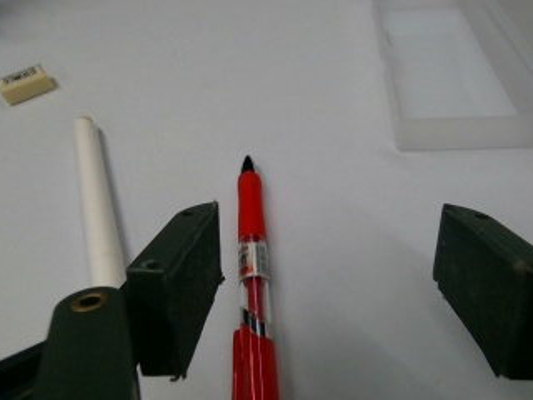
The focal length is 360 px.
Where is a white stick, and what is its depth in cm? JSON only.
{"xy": [97, 200], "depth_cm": 17.3}
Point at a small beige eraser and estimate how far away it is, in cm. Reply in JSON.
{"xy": [25, 85], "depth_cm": 26.0}
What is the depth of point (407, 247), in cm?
14.7
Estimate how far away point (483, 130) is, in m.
0.179
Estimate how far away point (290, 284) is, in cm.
14.2
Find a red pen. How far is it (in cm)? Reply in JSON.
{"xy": [252, 250], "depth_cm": 14.4}
